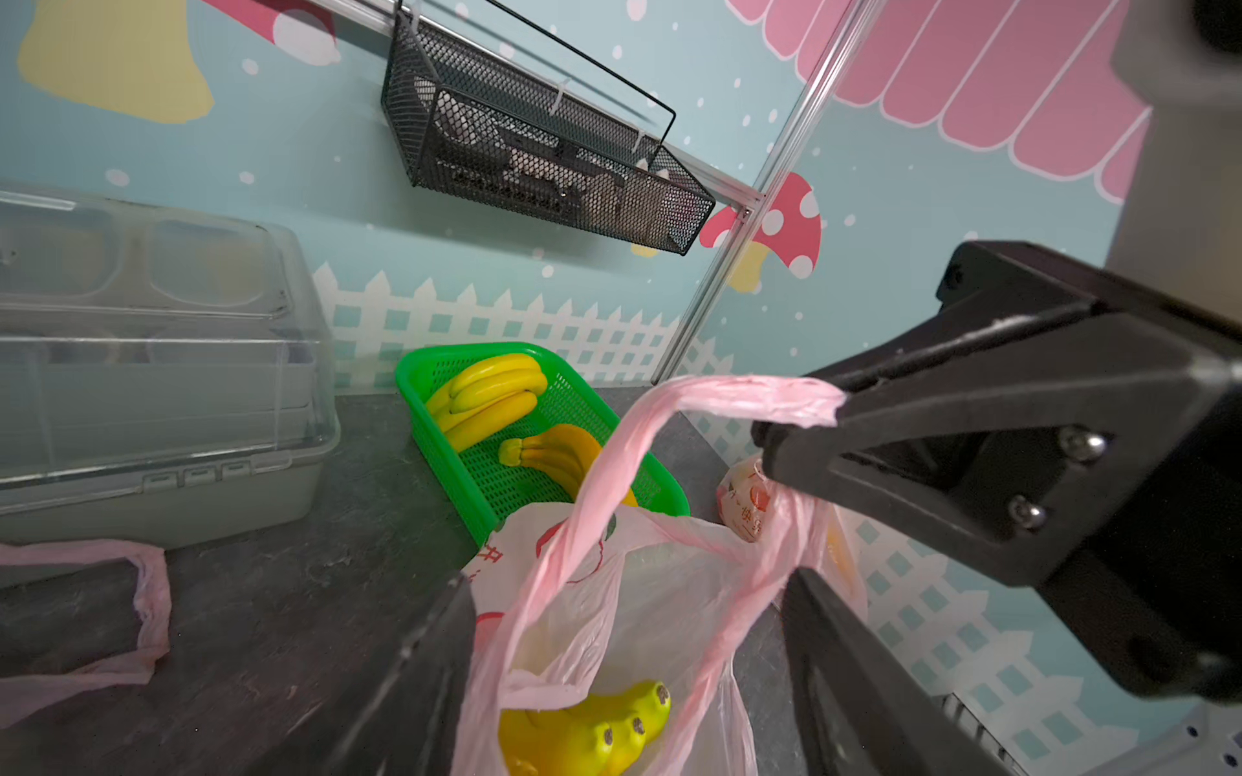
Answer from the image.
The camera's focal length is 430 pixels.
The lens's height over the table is 44 centimetres.
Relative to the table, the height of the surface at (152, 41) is 32 centimetres.
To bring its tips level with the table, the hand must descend 35 centimetres.
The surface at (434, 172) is 33 centimetres above the table.
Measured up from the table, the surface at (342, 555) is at 0 centimetres.
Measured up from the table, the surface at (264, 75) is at 33 centimetres.
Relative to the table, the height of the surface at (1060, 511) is 41 centimetres.
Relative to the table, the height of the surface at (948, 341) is 43 centimetres.
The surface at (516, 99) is 40 centimetres above the table.
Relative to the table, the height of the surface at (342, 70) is 35 centimetres.
